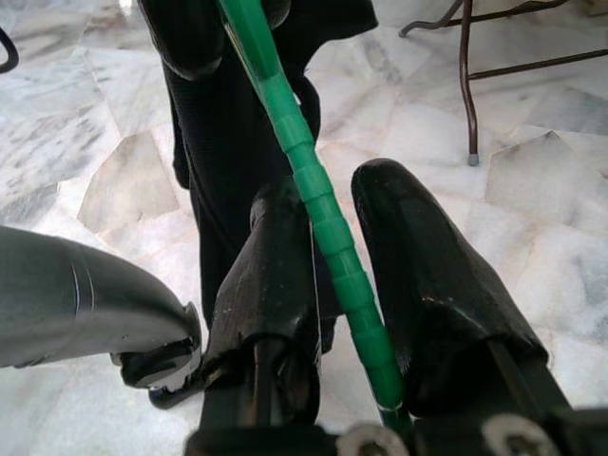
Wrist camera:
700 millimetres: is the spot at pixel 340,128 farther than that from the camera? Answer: Yes.
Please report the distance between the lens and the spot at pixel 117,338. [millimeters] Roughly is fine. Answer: ~333 millimetres.
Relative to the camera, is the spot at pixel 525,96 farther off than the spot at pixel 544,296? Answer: Yes.
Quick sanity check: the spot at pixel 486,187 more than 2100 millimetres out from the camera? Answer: No.
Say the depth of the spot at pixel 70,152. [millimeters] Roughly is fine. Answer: ~1100 millimetres.
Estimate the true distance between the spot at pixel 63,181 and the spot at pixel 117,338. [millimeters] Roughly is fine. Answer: ~892 millimetres.
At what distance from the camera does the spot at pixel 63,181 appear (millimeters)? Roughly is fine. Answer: ~1039 millimetres.
